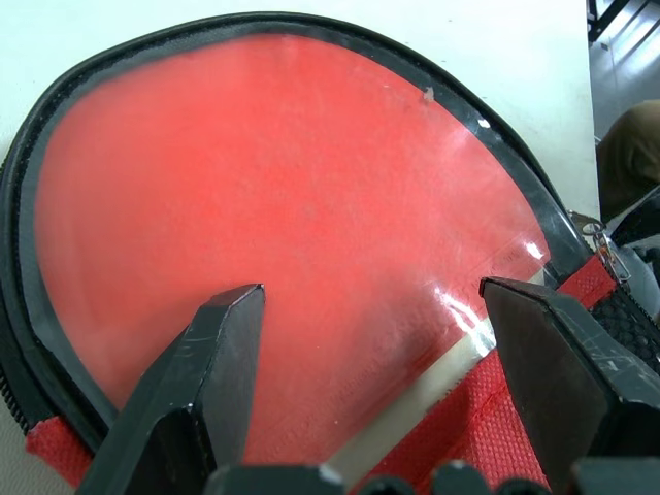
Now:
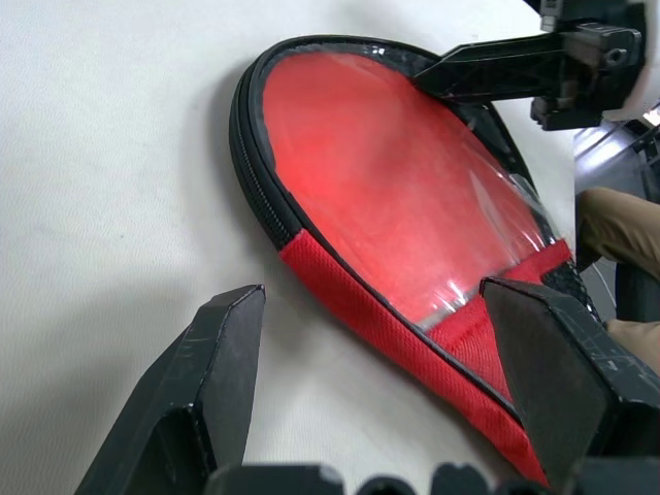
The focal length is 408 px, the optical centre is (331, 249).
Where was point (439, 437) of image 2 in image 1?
out of view
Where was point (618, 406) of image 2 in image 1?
on the gripper
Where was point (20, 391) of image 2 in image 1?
out of view
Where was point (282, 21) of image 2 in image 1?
[135, 20]
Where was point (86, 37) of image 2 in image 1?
out of view
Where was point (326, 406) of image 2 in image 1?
out of view
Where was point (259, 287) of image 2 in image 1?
on the gripper
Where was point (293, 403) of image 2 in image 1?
out of view
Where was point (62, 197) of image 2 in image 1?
out of view
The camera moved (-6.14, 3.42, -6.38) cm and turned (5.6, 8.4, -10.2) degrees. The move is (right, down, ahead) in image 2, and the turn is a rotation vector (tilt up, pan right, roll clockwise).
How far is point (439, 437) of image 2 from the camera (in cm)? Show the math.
Match in image 1: out of view, so can't triangulate
Estimated depth: about 14.7 cm
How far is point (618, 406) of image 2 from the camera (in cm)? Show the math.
Match in image 1: it moves with the camera, so can't triangulate
Estimated depth: about 5.9 cm
